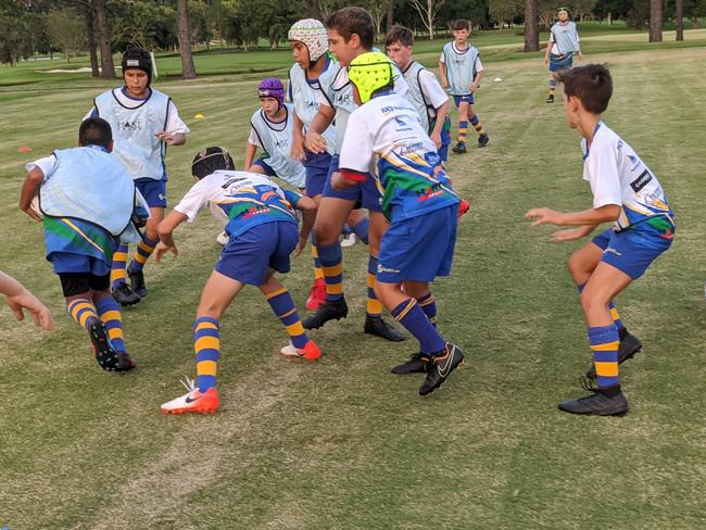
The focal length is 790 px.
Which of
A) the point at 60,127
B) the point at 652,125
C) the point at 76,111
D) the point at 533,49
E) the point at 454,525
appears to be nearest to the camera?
the point at 454,525

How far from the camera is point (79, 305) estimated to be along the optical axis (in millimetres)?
5160

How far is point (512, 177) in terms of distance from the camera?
1084cm

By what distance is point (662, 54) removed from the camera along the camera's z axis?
29.7m

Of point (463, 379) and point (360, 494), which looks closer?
point (360, 494)

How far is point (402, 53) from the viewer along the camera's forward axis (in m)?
7.86

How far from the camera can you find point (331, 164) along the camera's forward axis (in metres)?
6.04

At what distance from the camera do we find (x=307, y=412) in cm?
455

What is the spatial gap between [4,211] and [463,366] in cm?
746

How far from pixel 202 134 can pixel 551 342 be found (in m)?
12.1

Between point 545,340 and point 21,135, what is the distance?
14.9 meters

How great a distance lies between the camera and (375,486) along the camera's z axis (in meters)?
3.73

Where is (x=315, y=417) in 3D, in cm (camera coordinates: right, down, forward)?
(-21, 87, 447)

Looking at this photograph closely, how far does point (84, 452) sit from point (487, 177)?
7.94 meters

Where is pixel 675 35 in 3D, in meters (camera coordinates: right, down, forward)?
(21.55, -15.37, 52.72)

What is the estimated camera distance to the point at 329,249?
234 inches

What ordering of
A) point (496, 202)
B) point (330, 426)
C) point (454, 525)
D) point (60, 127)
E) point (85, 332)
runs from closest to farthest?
1. point (454, 525)
2. point (330, 426)
3. point (85, 332)
4. point (496, 202)
5. point (60, 127)

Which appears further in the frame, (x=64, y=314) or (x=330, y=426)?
(x=64, y=314)

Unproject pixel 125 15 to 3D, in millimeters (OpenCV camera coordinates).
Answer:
(-19260, -21099, 66688)

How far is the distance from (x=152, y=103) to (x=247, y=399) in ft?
10.7

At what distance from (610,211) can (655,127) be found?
1073cm

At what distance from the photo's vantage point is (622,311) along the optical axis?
590cm

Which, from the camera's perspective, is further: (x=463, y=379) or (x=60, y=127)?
(x=60, y=127)
